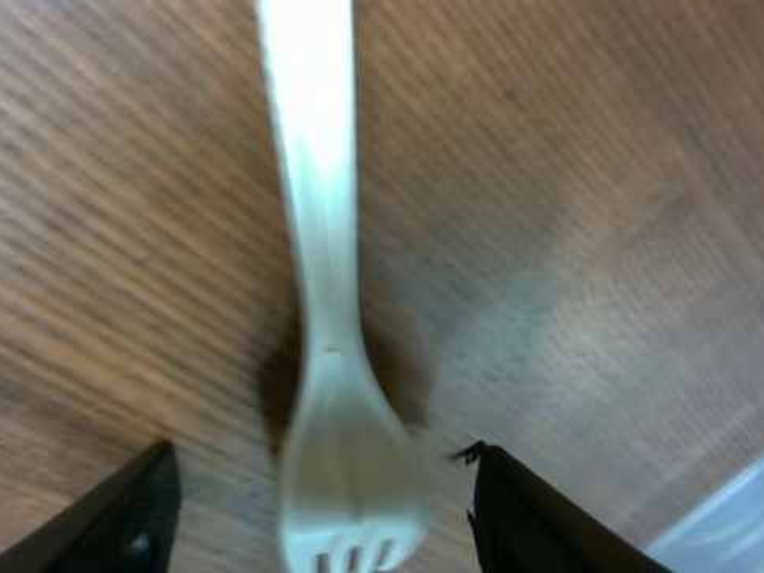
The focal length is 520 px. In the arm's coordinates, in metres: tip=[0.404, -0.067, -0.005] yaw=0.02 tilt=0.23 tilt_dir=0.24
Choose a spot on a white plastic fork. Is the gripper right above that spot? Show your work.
White plastic fork: pixel (354, 519)
Spot straight below the gripper: (322, 465)
Offset right in the image ~ 0.006 m
Offset up in the image ~ -0.012 m
Image right, in the arm's axes = (cos(yaw), sin(yaw)) = (cos(0.02), sin(0.02)) = (1.000, 0.020)
Image up, in the arm's axes = (-sin(yaw), cos(yaw)) = (-0.020, 1.000)
Move = offset right * image right + offset up * image up = 0.006 * (1.000, 0.020) + (-0.012) * (-0.020, 1.000) = (0.006, -0.012) m
Target = tip + move = (0.404, -0.067) + (0.006, -0.012) = (0.410, -0.079) m
Distance to move = sqrt(0.006**2 + (-0.012)**2) = 0.013 m
Lined up (within 0.02 m)? 0.013 < 0.02, so yes
